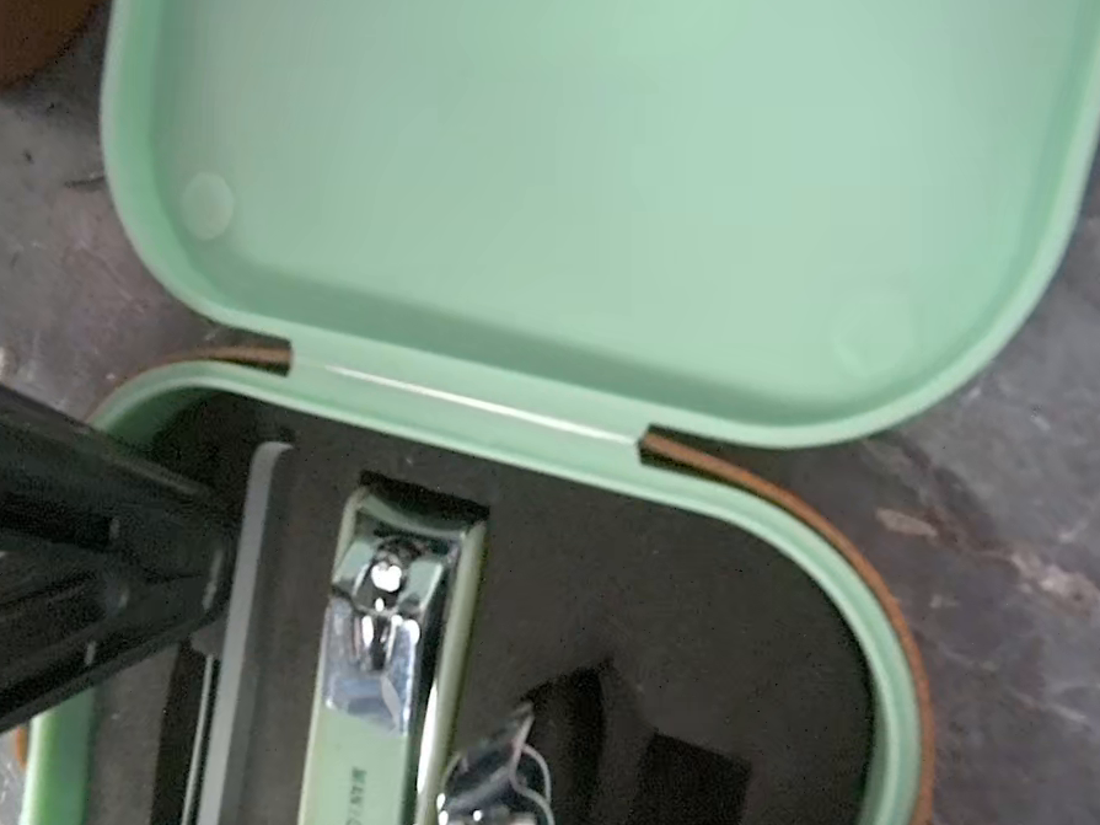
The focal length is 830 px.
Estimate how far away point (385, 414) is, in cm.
9.7
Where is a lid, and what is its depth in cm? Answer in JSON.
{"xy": [602, 96], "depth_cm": 9.4}
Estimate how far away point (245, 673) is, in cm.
11.1
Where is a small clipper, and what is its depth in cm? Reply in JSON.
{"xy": [406, 552], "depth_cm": 10.0}
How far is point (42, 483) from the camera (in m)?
0.09
